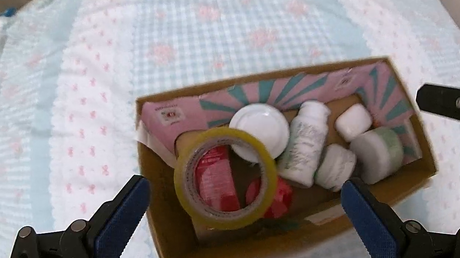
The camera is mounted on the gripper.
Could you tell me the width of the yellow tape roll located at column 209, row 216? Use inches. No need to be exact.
4 inches
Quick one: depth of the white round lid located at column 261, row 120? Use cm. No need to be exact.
27 centimetres
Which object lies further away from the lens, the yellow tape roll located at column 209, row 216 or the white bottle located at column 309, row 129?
the white bottle
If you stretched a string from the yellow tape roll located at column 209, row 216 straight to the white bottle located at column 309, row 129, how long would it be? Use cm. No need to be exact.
16 centimetres
